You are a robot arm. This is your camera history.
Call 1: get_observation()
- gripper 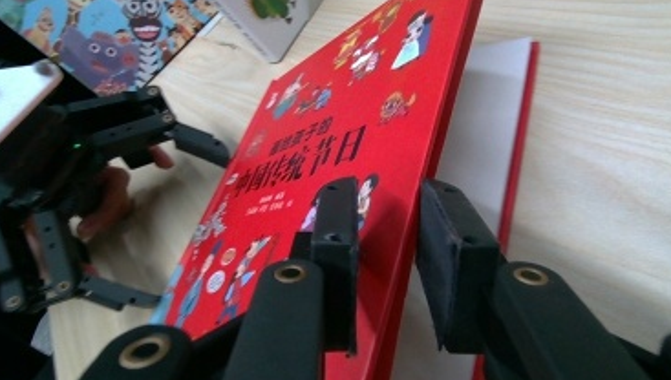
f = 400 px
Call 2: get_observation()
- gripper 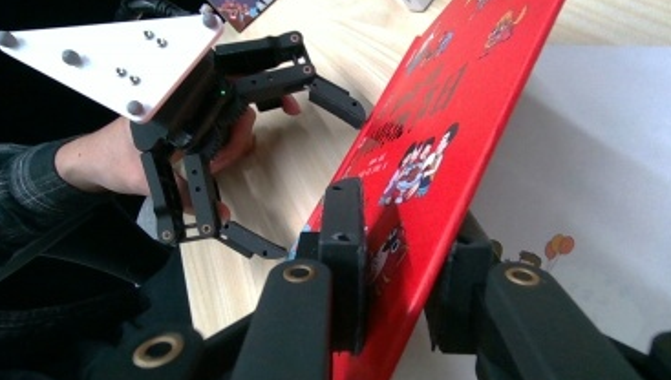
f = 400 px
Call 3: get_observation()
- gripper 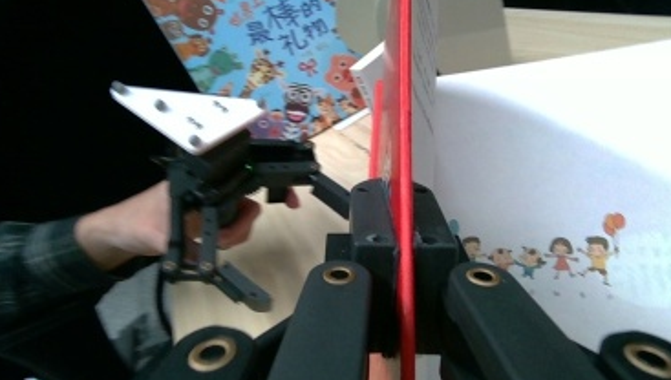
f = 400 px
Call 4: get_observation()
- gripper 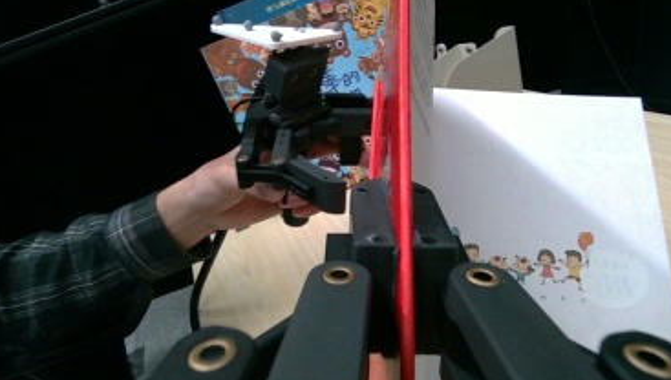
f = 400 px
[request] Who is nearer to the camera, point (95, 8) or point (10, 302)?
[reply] Point (10, 302)
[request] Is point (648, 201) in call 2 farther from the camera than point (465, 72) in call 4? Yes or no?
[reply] No
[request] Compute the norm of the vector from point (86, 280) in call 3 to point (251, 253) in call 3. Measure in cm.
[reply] About 14.5 cm
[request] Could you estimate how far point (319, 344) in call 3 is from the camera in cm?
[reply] About 5.3 cm
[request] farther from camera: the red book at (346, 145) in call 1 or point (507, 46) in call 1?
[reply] Point (507, 46) in call 1
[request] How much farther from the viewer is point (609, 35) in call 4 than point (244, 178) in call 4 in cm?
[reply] About 115.1 cm
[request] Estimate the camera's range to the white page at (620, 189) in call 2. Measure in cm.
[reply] About 15.3 cm
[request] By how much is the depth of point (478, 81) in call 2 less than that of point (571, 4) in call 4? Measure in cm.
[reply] 127.4 cm
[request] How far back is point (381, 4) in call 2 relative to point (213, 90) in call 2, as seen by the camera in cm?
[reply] About 8.0 cm
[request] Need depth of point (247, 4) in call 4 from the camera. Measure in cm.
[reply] About 53.6 cm
